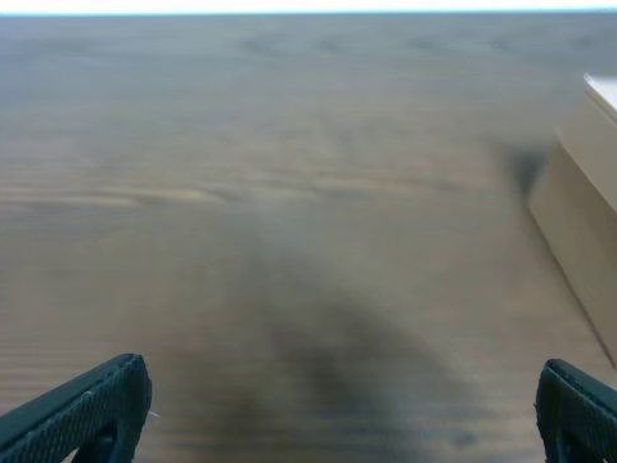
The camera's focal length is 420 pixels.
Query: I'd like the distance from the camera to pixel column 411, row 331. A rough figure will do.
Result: 24 cm
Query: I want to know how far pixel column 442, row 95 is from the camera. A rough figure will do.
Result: 40 cm
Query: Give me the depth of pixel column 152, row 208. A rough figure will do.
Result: 31 cm
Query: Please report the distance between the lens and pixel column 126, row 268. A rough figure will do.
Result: 27 cm
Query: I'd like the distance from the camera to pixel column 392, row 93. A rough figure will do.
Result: 40 cm
